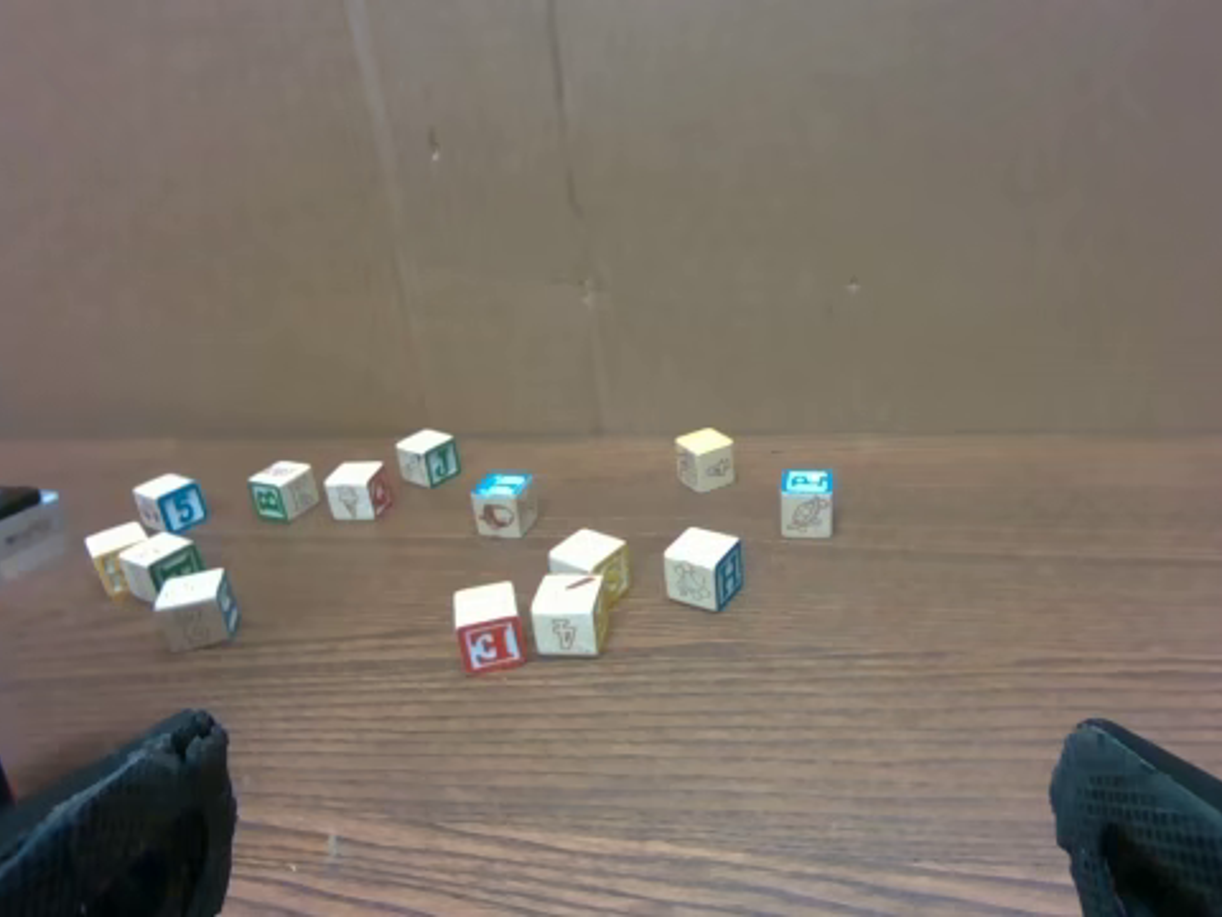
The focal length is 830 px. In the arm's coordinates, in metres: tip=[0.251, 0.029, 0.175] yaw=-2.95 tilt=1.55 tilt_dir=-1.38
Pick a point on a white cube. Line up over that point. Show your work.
White cube: pixel (502, 495)
Spot straight below the gripper: below the picture
Gap right in the picture ~ -0.110 m
Gap up in the picture ~ 0.372 m
Picture right, in the arm's axes = (cos(yaw), sin(yaw)) = (cos(-2.95), sin(-2.95)) = (-0.982, -0.190)
Picture up, in the arm's axes = (-sin(yaw), cos(yaw)) = (0.190, -0.982)
Move = gap right * picture right + gap up * picture up = -0.110 * (-0.982, -0.190) + 0.372 * (0.190, -0.982) = (0.179, -0.344) m
New position = tip + move = (0.251, 0.029) + (0.179, -0.344) = (0.430, -0.315) m
Length of the move = sqrt(0.179**2 + (-0.344)**2) = 0.388 m
Lined up before the move (within 0.02 m)? 0.388 >= 0.02, so no
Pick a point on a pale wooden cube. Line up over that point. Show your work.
Pale wooden cube: pixel (706, 551)
Spot straight below the gripper: below the picture
Gap right in the picture ~ 0.010 m
Gap up in the picture ~ 0.299 m
Picture right, in the arm's axes = (cos(yaw), sin(yaw)) = (cos(-2.95), sin(-2.95)) = (-0.982, -0.190)
Picture up, in the arm's axes = (-sin(yaw), cos(yaw)) = (0.190, -0.982)
Move = gap right * picture right + gap up * picture up = 0.010 * (-0.982, -0.190) + 0.299 * (0.190, -0.982) = (0.047, -0.296) m
New position = tip + move = (0.251, 0.029) + (0.047, -0.296) = (0.298, -0.267) m
Length of the move = sqrt(0.047**2 + (-0.296)**2) = 0.300 m
Lined up before the move (within 0.02 m)? 0.300 >= 0.02, so no
